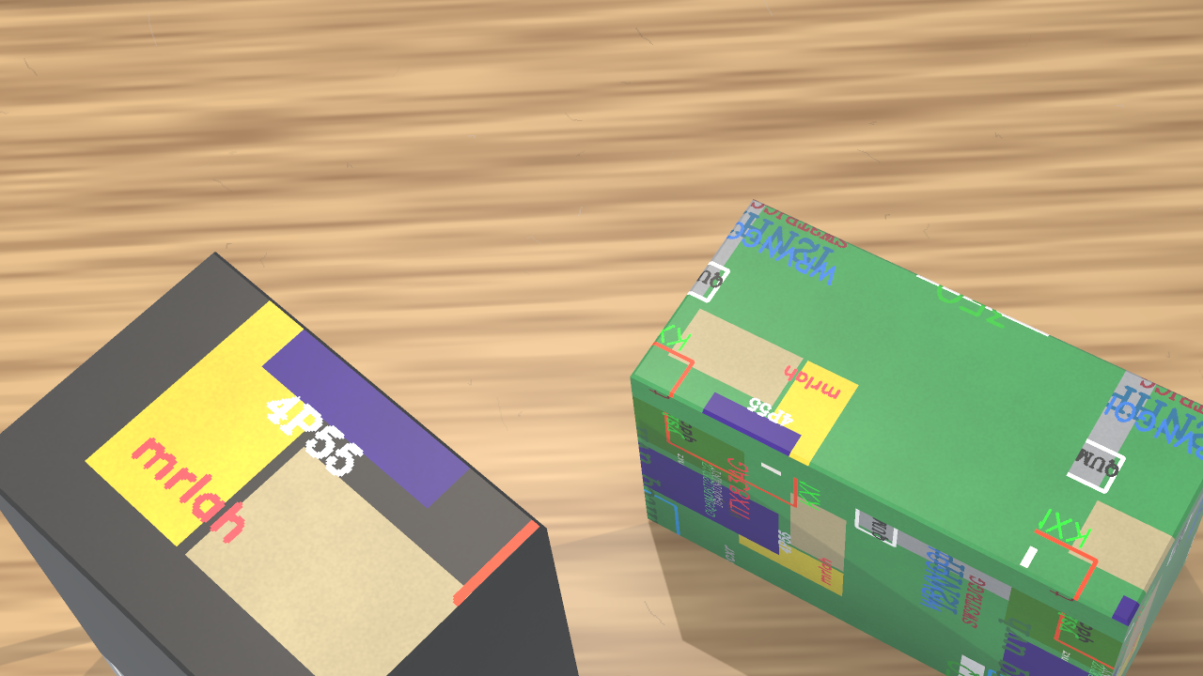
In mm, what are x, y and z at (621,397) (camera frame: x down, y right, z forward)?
(16, 5, 573)

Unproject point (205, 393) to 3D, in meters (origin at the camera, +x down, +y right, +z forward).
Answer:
(0.010, -0.073, 0.394)

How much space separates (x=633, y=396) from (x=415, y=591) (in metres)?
0.137

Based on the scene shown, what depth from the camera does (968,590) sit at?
18.85 inches

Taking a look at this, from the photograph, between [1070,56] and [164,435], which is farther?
[1070,56]

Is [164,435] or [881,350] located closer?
[164,435]

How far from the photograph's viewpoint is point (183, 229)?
61.2cm

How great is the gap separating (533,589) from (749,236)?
5.77 inches

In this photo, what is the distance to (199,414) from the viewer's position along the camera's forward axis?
0.391 meters

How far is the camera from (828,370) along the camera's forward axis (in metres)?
0.486

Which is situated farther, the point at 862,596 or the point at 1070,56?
the point at 1070,56

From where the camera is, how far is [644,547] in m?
0.549

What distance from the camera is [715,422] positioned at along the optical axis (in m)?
0.483

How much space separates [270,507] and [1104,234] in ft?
0.964

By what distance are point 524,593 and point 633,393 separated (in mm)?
118

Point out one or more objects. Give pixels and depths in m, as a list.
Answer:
- box (915, 458): 0.473 m

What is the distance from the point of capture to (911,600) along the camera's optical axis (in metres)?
0.501

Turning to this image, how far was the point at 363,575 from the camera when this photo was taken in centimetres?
37.2
